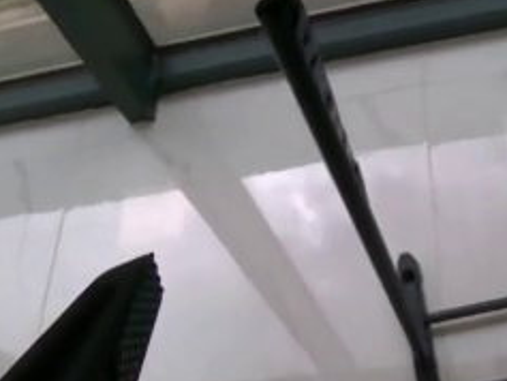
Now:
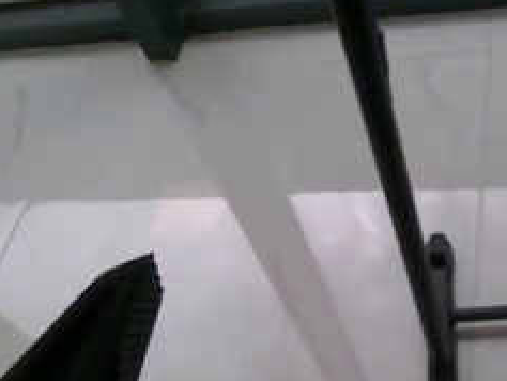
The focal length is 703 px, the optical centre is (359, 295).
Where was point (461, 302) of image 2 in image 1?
[431, 307]
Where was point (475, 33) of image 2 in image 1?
[409, 66]
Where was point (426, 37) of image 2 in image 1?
[367, 77]
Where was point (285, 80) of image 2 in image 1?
[254, 127]
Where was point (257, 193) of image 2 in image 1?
[250, 234]
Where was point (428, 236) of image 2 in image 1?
[396, 255]
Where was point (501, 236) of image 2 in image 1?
[456, 246]
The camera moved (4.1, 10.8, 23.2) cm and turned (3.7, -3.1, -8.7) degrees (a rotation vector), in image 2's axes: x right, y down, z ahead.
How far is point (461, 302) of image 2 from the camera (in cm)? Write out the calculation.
In image 1: (431, 307)
Lens distortion: small
Corrected for the turn = (431, 307) rotated by (-3.7, 3.1, 8.7) degrees = (464, 366)
Disparity in y = 366 - 302 = 64 px
Pixels from centre = 366 - 295 = 71 px
Depth = (focal length * move down - pixels from centre * move ahead) / disparity = (703 * 10.8 - 71 * 23.2) / 64 = (7592.4 - 1647.2) / 64 = 5945.2 / 64 = 92.9 cm
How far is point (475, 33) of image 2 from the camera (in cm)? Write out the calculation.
In image 1: (409, 66)
Lens distortion: small
Corrected for the turn = (409, 66) rotated by (-3.7, 3.1, 8.7) degrees = (476, 127)
Disparity in y = 127 - 33 = 94 px
Pixels from centre = 127 - 295 = -168 px
Depth = (focal length * move down - pixels from centre * move ahead) / disparity = (703 * 10.8 - (-168) * 23.2) / 94 = (7592.4 - (-3897.6)) / 94 = 11490 / 94 = 122.2 cm
